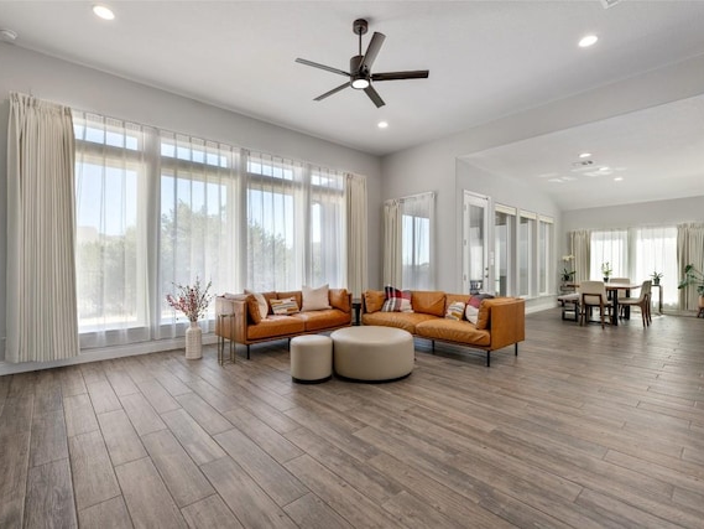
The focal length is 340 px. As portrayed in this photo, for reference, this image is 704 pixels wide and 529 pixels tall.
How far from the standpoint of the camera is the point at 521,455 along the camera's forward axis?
207 cm

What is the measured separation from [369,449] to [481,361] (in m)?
2.43

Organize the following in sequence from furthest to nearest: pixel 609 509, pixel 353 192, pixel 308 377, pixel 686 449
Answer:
1. pixel 353 192
2. pixel 308 377
3. pixel 686 449
4. pixel 609 509

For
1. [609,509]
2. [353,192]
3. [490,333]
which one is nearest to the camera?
[609,509]

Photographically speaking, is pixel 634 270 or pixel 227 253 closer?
pixel 227 253

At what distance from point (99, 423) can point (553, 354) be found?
485 cm

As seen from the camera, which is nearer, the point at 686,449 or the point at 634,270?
the point at 686,449

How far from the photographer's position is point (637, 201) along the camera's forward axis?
358 inches

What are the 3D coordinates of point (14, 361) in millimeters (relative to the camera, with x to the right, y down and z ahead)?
(-3451, 985, 3460)

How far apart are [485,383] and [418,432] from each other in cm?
130

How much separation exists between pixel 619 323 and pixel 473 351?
14.0 ft

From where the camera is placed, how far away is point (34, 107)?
3608 mm

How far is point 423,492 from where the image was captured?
5.69ft

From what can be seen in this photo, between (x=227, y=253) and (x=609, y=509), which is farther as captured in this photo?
(x=227, y=253)

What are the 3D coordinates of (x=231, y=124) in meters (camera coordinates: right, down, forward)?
(-1.81, -2.10, 5.13)

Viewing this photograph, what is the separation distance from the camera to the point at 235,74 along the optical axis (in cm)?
414

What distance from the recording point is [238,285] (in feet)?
16.6

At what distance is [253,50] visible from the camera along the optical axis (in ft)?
11.9

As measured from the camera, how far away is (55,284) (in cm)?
367

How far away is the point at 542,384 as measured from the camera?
10.8ft

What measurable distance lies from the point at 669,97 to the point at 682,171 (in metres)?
4.47

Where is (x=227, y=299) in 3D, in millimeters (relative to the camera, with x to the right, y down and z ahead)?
(-1616, 447, 4392)

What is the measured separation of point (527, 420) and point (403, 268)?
4335mm
